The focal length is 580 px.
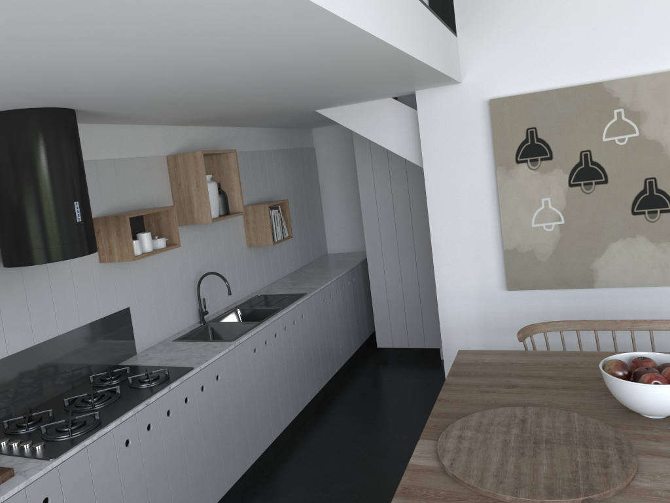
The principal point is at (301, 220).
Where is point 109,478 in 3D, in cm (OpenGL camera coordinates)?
(-82, -111, -248)

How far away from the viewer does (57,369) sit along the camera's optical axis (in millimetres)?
2975

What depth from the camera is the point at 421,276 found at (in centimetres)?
522

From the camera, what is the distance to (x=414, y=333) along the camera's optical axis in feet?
17.4

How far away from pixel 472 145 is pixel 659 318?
1511 mm

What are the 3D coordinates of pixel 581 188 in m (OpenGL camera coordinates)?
(1.68, 0.19, -3.46)

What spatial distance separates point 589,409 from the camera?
2102mm

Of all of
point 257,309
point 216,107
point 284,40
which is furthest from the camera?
point 257,309

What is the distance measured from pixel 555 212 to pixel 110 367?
9.19 feet

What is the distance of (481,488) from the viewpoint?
1.67 metres

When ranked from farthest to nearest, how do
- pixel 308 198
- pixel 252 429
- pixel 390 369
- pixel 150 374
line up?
1. pixel 308 198
2. pixel 390 369
3. pixel 252 429
4. pixel 150 374

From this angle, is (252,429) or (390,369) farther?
(390,369)

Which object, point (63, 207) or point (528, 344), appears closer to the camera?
point (63, 207)

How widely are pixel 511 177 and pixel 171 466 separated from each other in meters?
2.56

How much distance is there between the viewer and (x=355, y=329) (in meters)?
5.46

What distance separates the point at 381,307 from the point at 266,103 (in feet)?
8.68

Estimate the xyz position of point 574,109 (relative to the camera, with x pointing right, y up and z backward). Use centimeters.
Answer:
(161, 66, -342)

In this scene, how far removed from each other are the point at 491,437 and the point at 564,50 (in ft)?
8.14

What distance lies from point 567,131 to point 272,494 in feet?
9.09

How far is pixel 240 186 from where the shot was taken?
4.26 metres

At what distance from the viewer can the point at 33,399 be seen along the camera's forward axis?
9.28 feet

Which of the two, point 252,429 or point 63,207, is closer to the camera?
point 63,207

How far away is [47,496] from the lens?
7.17 feet
